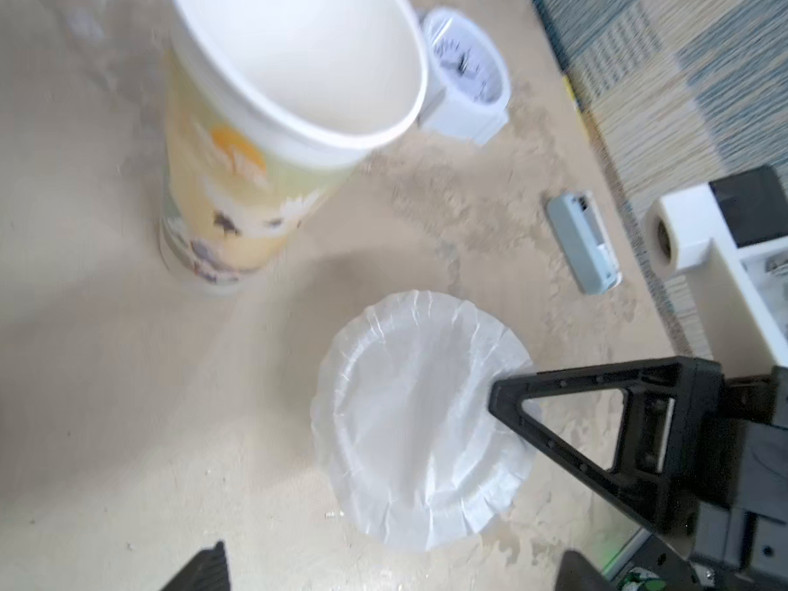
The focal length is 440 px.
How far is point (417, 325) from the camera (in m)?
0.225
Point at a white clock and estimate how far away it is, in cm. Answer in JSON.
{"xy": [468, 87], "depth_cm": 42.8}
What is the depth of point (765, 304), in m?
0.183
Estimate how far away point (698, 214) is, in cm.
19.3
